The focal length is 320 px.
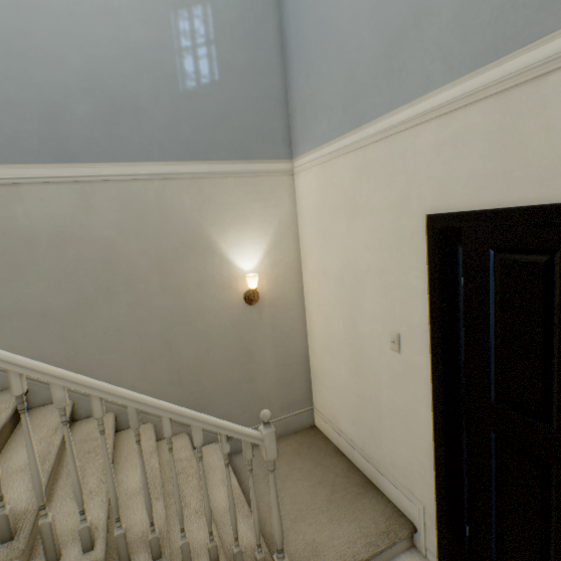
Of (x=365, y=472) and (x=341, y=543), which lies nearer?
(x=341, y=543)

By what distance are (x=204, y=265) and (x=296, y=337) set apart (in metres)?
1.12

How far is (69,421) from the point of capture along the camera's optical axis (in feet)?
7.45

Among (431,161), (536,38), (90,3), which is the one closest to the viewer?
(536,38)

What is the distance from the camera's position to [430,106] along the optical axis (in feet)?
5.25

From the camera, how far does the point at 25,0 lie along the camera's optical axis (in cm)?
193

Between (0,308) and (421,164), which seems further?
(0,308)

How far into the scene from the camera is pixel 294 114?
274 cm

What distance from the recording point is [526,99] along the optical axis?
1246 mm

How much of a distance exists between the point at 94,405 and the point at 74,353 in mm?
1238

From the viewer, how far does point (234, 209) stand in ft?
8.86

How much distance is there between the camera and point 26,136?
203 centimetres

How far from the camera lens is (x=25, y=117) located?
2012mm

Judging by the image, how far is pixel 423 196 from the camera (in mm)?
1724

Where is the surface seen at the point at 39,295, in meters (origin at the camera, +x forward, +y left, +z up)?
(2.17, 1.69, -0.10)

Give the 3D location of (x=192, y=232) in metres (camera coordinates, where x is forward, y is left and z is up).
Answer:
(2.57, 0.72, 0.39)

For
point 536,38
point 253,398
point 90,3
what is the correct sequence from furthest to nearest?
point 253,398, point 90,3, point 536,38

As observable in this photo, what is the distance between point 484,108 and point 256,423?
285cm

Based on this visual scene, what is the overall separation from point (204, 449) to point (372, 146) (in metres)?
2.70

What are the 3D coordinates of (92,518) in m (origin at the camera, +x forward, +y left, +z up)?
(1.54, 0.90, -1.13)

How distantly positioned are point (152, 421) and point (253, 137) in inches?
98.8

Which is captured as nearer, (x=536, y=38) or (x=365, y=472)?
(x=536, y=38)

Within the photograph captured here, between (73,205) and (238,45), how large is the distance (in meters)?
1.83
